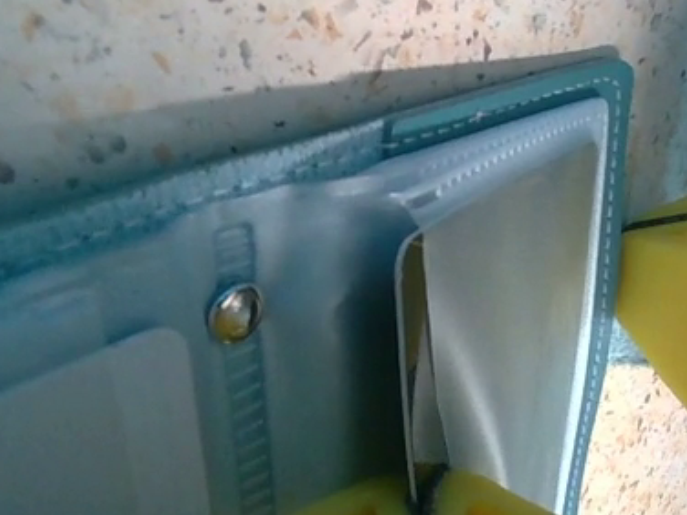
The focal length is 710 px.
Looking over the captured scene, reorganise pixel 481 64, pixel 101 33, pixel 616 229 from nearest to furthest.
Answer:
pixel 101 33 < pixel 481 64 < pixel 616 229

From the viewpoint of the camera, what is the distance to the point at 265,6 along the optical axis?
0.071m

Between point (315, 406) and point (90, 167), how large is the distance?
35 millimetres

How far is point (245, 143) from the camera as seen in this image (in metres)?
0.075

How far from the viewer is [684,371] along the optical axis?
115 mm

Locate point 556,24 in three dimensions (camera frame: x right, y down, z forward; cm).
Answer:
(3.1, -3.4, 10.1)

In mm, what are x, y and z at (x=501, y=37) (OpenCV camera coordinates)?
(21, -30, 95)

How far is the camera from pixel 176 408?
68 mm

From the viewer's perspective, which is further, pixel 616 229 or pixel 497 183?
pixel 616 229

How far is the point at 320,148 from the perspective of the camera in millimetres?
78

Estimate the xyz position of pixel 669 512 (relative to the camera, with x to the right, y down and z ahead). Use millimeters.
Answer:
(100, 79, 210)

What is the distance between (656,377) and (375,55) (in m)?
0.125

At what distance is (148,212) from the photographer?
6.6cm

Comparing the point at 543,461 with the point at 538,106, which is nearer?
the point at 538,106

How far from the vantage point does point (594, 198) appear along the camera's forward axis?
0.113 metres

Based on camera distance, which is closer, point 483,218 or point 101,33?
point 101,33

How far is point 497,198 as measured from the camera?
0.096 m

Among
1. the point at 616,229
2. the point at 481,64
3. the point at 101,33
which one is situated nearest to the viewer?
the point at 101,33

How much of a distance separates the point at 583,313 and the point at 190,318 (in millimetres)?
78

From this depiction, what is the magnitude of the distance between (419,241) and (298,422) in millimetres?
25

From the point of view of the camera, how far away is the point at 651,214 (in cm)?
13.3

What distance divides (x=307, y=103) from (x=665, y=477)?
0.173 metres
